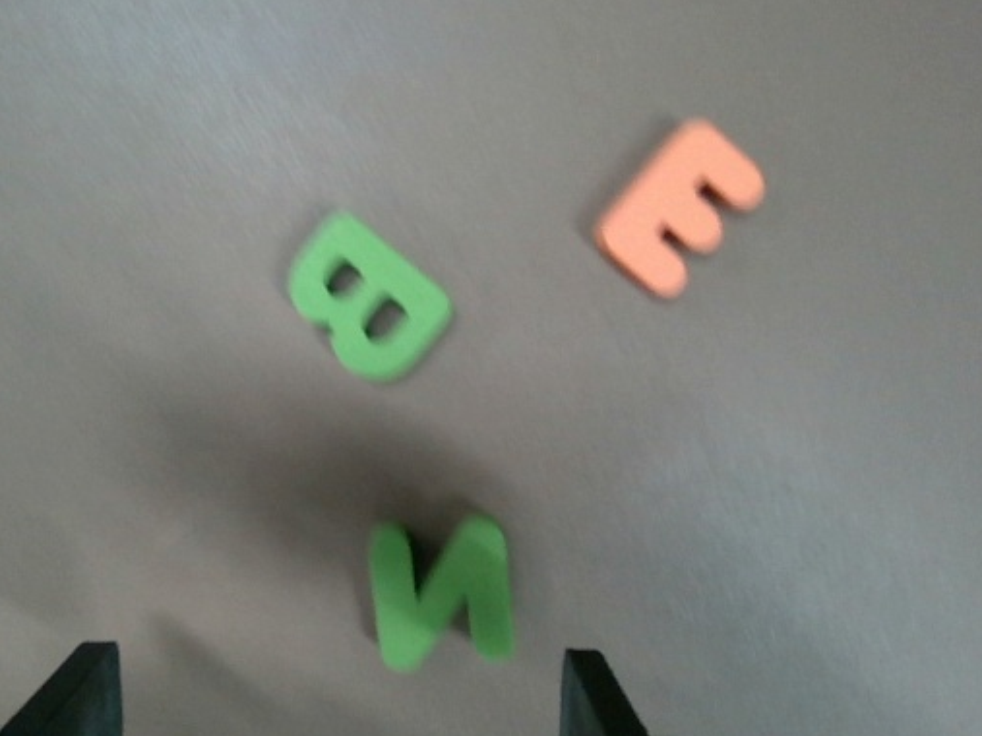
How do I get the orange letter at (665, 206) to the location of the small green letter at (341, 245)? Answer in camera directions: left/right, up/down, forward/back. In millimetres, please. Positive means right and down and forward.
(-66, 8, 0)
Is the small green letter at (341, 245) too wide for the robot's fingers, which open to 50 mm? Write 1 for yes and 0 for no.
0
